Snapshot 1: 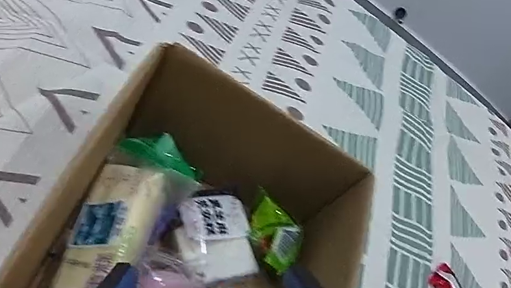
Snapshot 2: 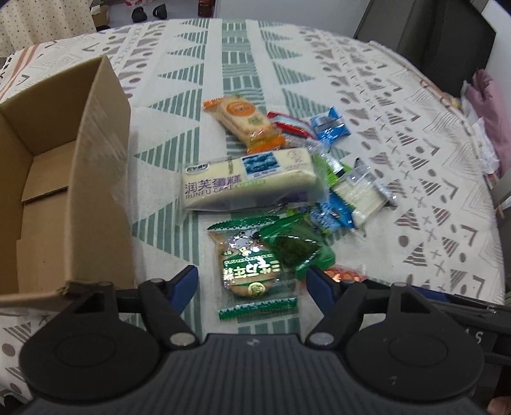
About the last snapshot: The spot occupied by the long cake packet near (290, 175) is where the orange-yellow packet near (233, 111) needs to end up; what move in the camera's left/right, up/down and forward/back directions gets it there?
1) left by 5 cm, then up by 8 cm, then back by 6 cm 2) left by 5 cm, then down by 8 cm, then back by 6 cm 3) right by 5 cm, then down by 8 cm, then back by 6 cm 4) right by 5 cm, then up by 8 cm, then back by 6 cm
3) right by 5 cm, then down by 8 cm, then back by 6 cm
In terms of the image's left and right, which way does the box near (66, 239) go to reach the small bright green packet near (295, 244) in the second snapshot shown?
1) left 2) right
2) right
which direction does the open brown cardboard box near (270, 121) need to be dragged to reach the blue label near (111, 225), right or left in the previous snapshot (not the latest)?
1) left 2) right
1) left
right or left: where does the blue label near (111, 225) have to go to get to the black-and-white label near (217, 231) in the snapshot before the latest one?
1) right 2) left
1) right
